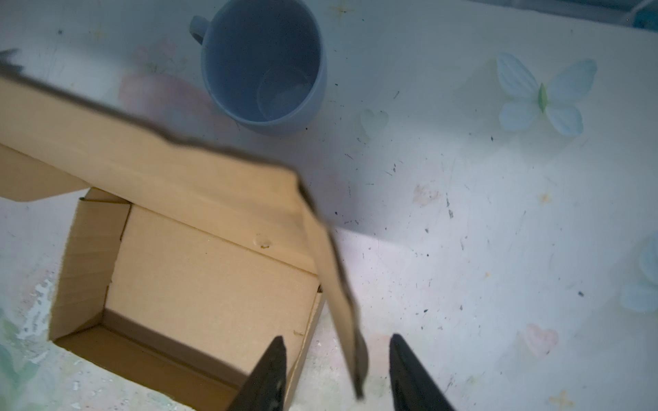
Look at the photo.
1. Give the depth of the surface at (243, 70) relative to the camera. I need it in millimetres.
260 mm
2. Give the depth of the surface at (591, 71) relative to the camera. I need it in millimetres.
262 mm
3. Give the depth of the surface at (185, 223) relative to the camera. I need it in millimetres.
296 mm
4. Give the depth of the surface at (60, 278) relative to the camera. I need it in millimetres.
255 mm
